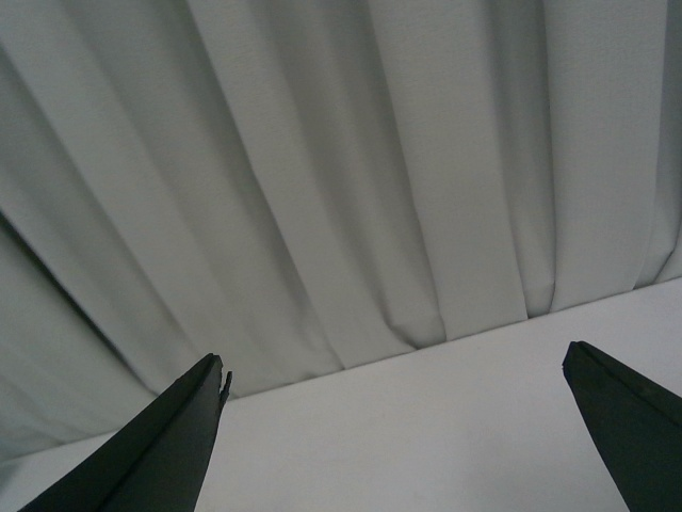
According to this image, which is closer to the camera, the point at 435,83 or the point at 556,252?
the point at 435,83

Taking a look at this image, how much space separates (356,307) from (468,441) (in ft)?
0.539

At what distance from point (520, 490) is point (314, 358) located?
24.8 centimetres

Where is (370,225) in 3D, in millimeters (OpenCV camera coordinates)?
(27, -34, 404)

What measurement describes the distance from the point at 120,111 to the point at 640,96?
0.395m

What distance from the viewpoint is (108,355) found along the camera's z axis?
0.481 m

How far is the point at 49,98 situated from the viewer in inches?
12.12

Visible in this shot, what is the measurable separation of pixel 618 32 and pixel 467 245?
0.194m

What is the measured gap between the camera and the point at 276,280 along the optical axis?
425 mm

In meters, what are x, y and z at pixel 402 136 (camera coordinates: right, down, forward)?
(0.048, -0.099, 0.334)

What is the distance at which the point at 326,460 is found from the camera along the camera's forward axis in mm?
426

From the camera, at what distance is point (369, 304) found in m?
0.439

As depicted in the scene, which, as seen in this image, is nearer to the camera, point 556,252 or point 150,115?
point 150,115

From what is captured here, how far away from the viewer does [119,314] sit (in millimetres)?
439

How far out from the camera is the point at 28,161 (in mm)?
343

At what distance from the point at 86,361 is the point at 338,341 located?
0.287 meters

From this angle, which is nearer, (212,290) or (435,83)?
(435,83)

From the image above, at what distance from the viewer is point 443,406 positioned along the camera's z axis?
43.5cm

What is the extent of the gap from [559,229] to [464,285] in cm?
10.4

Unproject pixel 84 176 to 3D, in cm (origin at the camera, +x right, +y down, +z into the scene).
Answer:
(-20.9, -6.9, 34.3)

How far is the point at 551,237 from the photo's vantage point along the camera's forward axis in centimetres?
41.8
